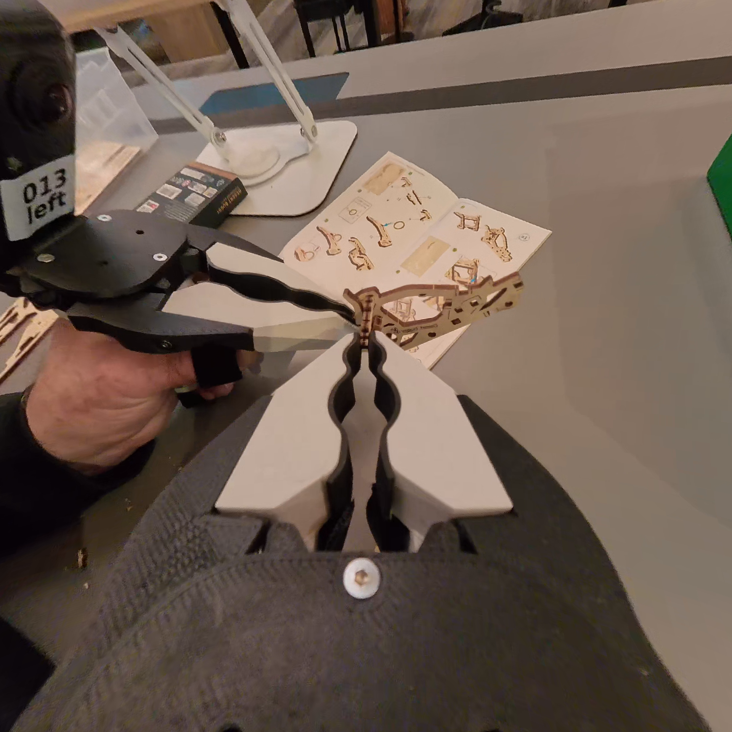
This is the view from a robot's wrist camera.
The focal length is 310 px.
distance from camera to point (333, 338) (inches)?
6.4
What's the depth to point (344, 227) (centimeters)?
27.5
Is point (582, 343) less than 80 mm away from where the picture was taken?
No.
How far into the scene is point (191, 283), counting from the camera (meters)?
0.176
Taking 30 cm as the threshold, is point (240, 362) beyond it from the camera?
No.
